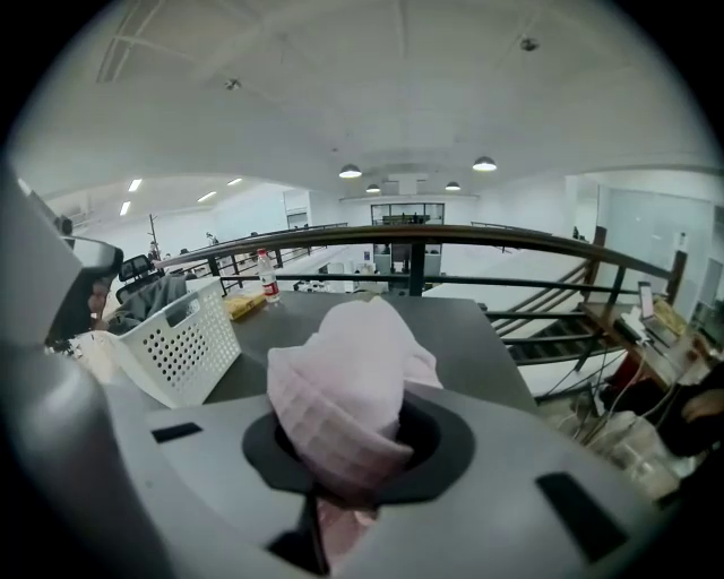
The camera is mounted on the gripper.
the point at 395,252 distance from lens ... 805.4cm
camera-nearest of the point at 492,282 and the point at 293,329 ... the point at 293,329
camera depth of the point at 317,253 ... 547.2cm
